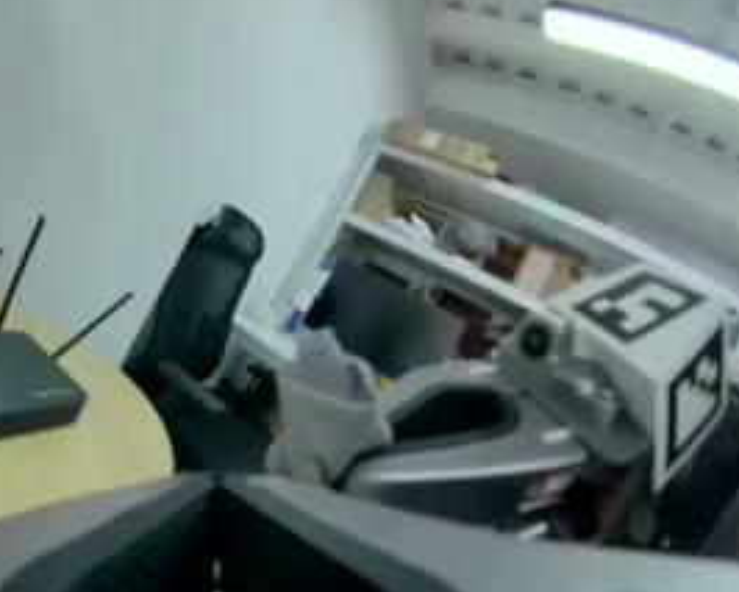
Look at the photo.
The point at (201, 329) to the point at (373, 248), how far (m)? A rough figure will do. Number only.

1.3

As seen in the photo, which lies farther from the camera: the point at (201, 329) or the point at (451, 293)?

point at (451, 293)

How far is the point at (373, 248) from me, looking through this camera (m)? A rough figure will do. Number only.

2.4

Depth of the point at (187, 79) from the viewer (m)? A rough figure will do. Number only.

0.8

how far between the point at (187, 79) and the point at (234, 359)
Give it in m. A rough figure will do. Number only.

1.2

